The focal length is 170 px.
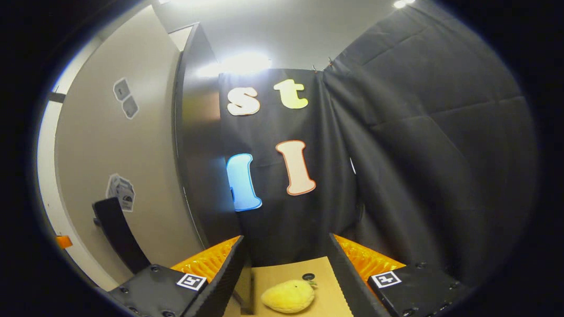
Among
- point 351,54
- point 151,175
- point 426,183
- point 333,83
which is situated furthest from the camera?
point 333,83

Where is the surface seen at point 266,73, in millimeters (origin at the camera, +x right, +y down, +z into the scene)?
(-106, -652, 994)

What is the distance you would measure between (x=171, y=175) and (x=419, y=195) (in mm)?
742

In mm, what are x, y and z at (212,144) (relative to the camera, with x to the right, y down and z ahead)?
(-200, -47, 456)

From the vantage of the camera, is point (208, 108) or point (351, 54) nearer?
point (208, 108)

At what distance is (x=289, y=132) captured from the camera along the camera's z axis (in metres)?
0.896

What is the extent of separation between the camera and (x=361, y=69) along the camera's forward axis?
0.701 metres

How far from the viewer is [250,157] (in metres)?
0.773

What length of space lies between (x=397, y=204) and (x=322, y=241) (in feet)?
1.522

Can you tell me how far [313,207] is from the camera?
815mm

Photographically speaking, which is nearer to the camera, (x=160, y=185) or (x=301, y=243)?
(x=160, y=185)

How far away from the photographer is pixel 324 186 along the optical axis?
860 mm

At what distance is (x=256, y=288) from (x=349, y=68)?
136.3 cm

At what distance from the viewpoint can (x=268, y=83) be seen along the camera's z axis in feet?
3.162

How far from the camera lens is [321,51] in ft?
3.486

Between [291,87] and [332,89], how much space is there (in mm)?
270

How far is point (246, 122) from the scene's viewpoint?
83.9 centimetres

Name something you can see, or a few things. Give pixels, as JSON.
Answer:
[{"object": "yellow plush fruit", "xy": [289, 296]}, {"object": "pale door panel", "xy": [116, 147]}]
